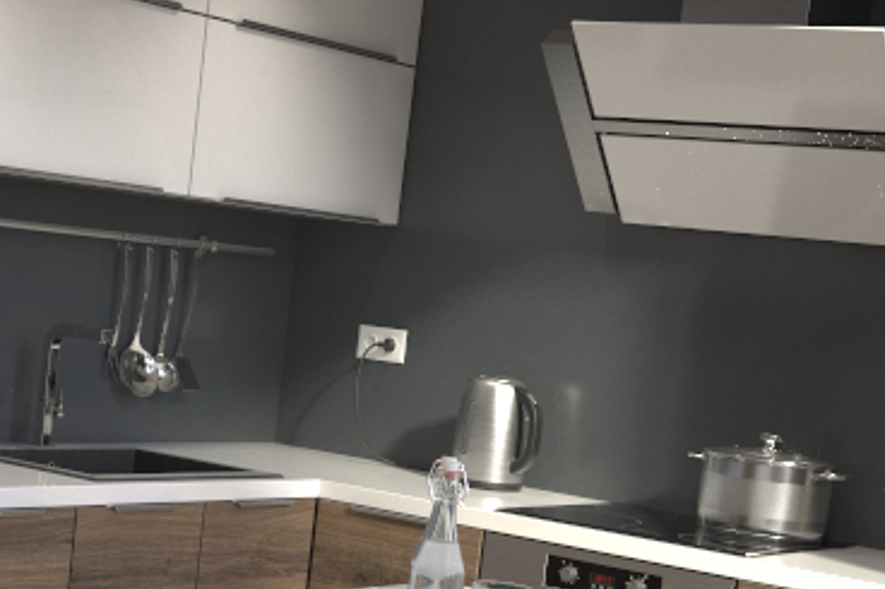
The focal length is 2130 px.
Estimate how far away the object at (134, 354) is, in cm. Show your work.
Edge pixels: (144, 244), (154, 396)
True size ≈ 37.1 cm
Size in the image = √((154 - 144)² + (396 - 244)²) = 152 px
Depth = focal length · true size / size in the image = 2130 · 37.1 / 152 = 519.9 cm
